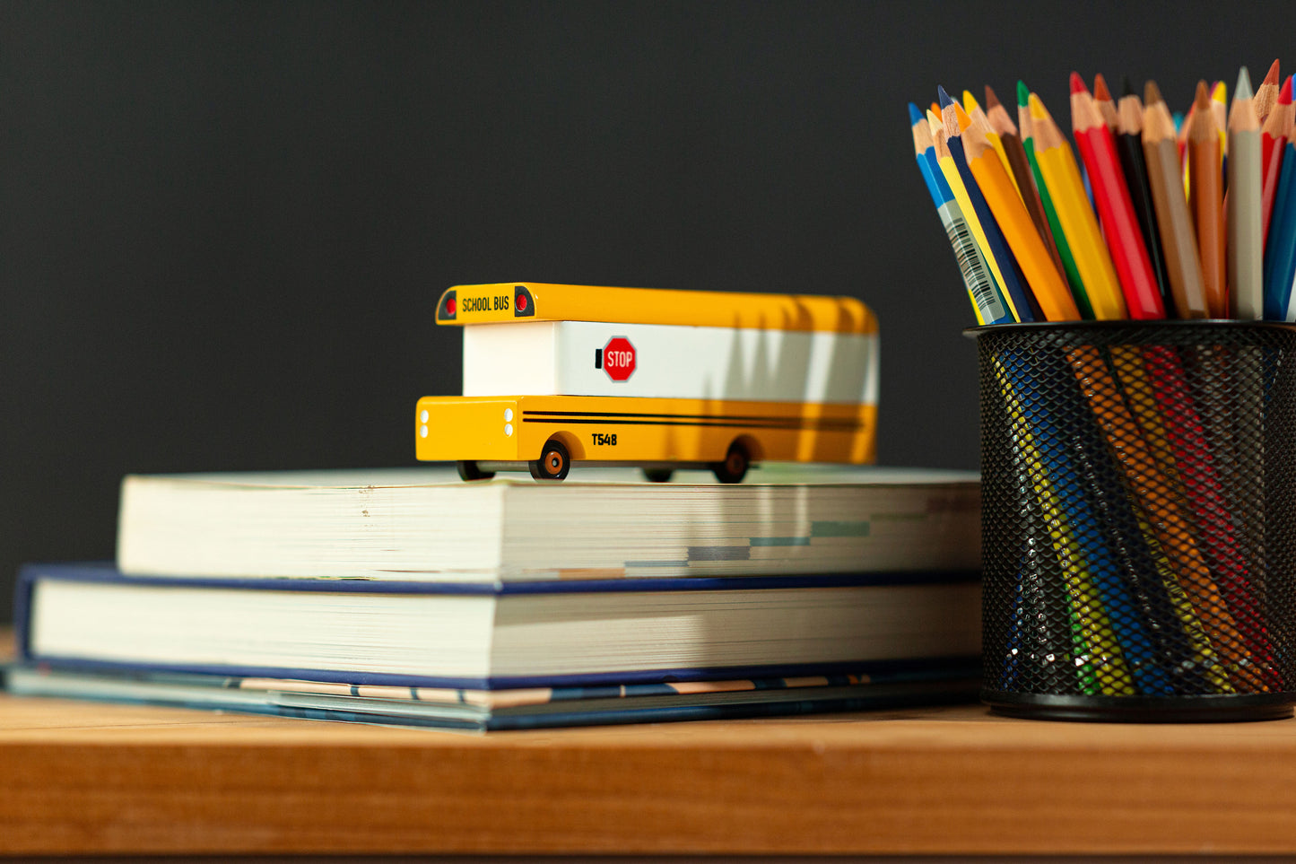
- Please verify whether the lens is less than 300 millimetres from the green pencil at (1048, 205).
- no
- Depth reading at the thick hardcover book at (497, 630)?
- around 562 millimetres
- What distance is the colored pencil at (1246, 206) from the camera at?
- around 580 millimetres
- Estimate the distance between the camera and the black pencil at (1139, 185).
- around 579 millimetres
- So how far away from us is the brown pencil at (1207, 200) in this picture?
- around 578 millimetres
